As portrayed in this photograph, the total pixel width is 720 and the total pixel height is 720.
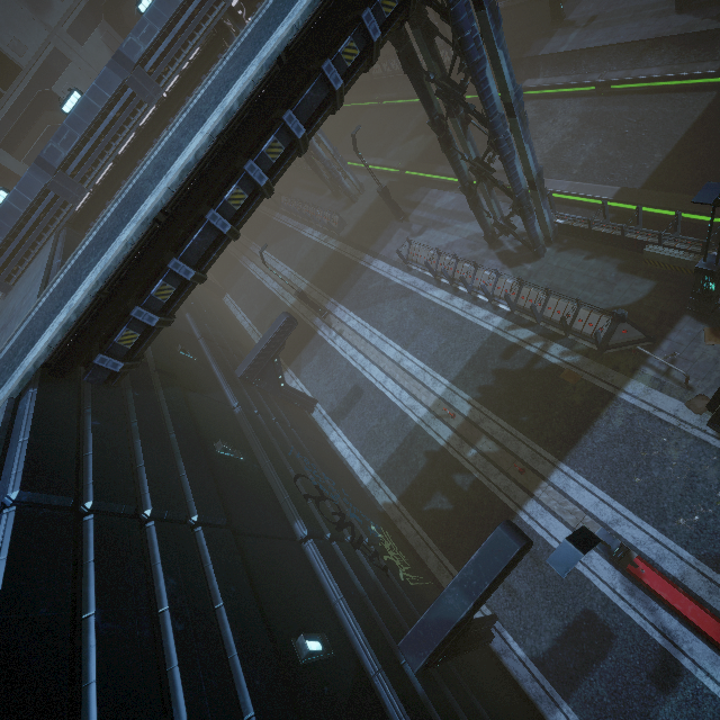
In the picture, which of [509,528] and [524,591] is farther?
[524,591]

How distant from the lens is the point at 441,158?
2436cm

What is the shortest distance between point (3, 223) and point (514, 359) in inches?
928

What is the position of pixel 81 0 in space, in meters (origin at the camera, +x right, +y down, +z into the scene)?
(-23.89, -30.84, 30.89)

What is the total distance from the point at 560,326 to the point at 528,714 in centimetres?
1174

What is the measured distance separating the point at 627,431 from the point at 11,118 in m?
50.3

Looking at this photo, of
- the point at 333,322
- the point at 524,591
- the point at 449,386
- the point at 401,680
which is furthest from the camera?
the point at 333,322

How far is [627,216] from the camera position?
15148 millimetres

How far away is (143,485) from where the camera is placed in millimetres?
6754

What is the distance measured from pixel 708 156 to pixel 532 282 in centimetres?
823

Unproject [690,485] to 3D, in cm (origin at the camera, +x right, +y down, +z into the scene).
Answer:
(901, 342, 982)

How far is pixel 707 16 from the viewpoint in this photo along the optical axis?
15906 millimetres

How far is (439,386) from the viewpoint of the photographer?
1562 centimetres

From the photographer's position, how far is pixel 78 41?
3192 centimetres

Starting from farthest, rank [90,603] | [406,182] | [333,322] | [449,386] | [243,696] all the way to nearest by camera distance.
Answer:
[406,182] → [333,322] → [449,386] → [243,696] → [90,603]

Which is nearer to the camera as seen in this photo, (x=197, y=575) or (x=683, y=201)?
(x=197, y=575)

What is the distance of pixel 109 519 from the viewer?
5602mm

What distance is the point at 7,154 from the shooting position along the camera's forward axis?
107ft

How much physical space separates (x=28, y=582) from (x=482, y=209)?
686 inches

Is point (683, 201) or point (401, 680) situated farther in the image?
point (683, 201)

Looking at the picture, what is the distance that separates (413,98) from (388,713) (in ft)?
119

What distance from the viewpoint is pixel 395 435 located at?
15805mm

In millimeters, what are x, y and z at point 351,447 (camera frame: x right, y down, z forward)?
(-396, 4094, 16906)
